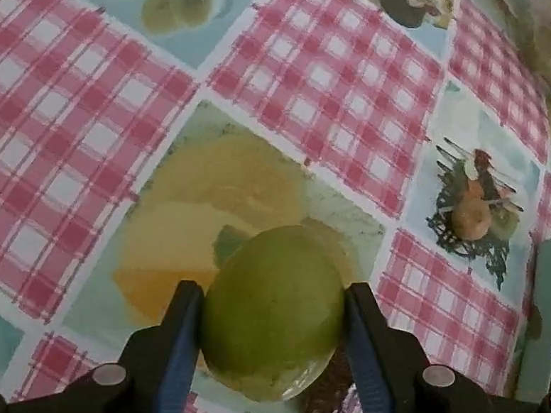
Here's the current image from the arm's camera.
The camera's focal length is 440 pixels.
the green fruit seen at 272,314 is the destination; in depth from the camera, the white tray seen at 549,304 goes closer
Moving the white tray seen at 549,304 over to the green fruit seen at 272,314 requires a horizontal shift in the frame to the left.
